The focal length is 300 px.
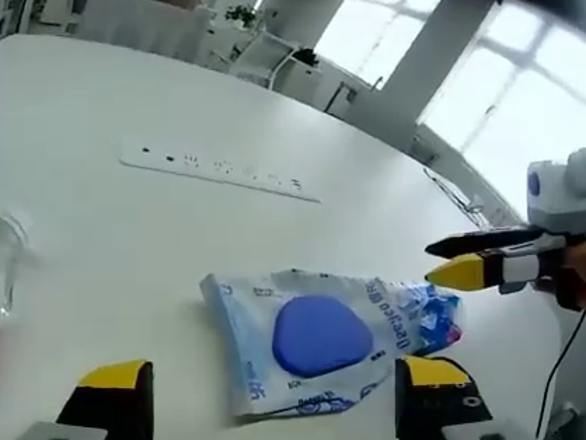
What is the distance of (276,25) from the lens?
4.89m

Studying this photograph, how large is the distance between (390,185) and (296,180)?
0.38m

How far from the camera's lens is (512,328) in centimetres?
53.2

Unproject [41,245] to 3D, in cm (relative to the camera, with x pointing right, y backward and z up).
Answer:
(-19.4, -16.5, -1.8)

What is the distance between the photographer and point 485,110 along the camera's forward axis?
2058mm

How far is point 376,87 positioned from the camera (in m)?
3.02

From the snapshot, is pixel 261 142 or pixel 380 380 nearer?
pixel 380 380

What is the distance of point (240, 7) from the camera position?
2788 millimetres

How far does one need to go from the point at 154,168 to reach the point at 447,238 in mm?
334

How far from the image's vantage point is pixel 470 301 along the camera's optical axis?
491 mm

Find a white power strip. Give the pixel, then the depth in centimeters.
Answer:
(217, 167), 37.7 centimeters

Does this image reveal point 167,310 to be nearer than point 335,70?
Yes

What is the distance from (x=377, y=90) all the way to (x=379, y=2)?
4.977 ft

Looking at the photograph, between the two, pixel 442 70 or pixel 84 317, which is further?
pixel 442 70

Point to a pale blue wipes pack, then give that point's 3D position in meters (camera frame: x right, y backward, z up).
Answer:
(309, 337), at (0.014, -0.230, -0.096)

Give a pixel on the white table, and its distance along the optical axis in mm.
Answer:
[98,125], 313 mm

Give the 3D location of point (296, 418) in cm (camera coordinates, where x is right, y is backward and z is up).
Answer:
(0.5, -17.9, -14.3)

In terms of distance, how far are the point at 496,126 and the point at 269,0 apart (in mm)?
5199

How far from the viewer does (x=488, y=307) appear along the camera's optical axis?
529mm

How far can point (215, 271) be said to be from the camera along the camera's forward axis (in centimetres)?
24.8
